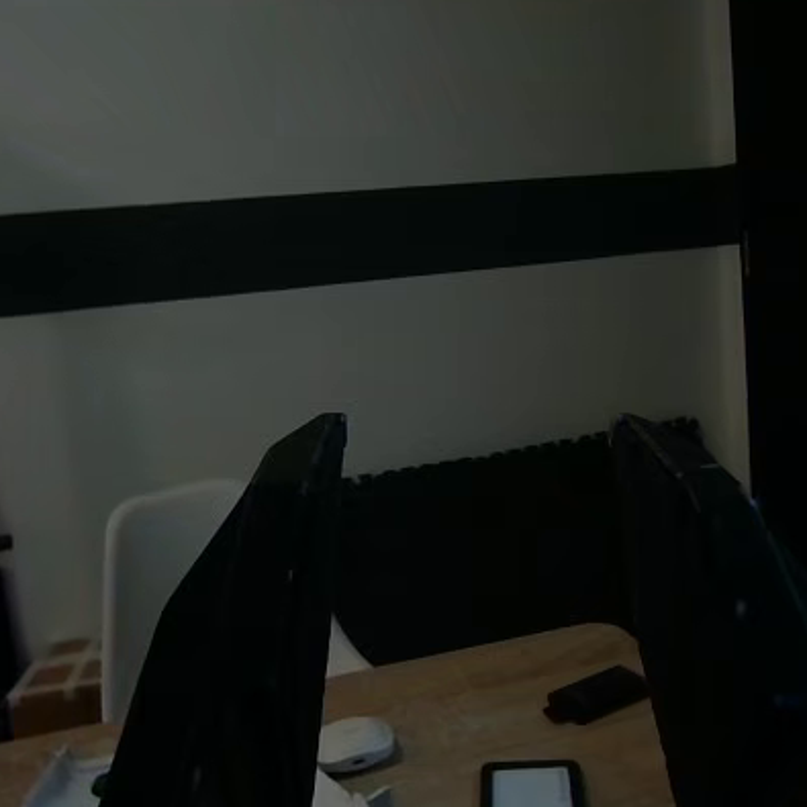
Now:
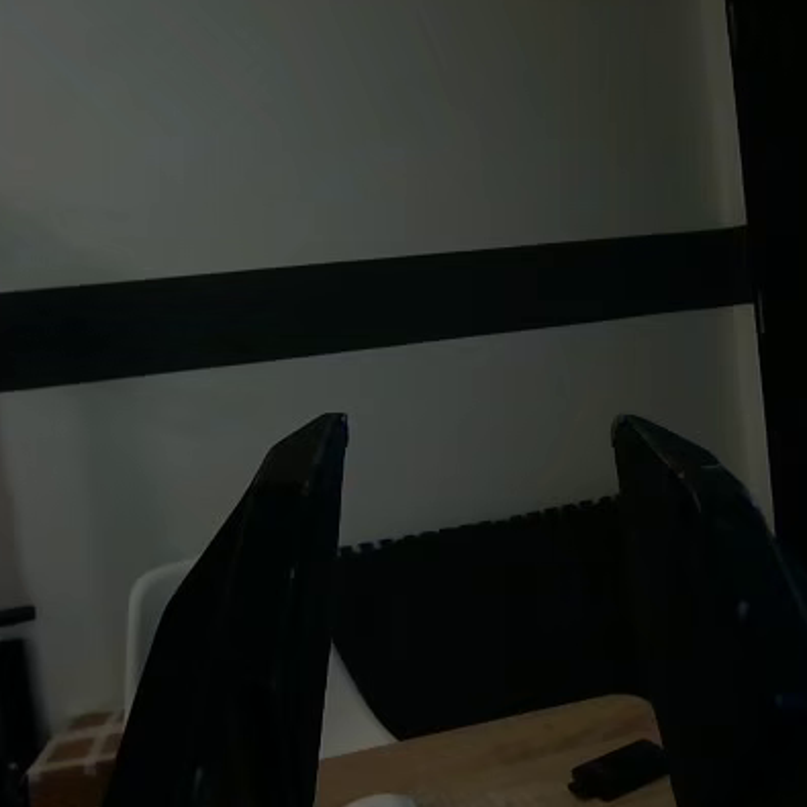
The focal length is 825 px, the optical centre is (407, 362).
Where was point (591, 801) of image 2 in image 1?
[565, 725]
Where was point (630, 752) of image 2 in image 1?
[605, 678]
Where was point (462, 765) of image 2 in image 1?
[439, 690]
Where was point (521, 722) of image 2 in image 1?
[498, 649]
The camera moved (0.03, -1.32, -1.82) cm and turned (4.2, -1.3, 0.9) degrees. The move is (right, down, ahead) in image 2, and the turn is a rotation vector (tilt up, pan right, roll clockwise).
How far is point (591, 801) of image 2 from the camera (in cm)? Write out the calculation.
In image 1: (565, 725)
Lens distortion: small
Without the rotation = (565, 725) rotated by (-4.2, 1.3, -0.9) degrees = (597, 799)
Disparity in x = 597 - 591 = 6 px, too small to triangulate
Depth ≈ 61.9 cm
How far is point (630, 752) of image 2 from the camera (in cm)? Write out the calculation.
In image 1: (605, 678)
Lens distortion: small
Without the rotation = (605, 678) rotated by (-4.2, 1.3, -0.9) degrees = (637, 748)
Disparity in x = 637 - 630 = 7 px, too small to triangulate
Depth ≈ 66.1 cm
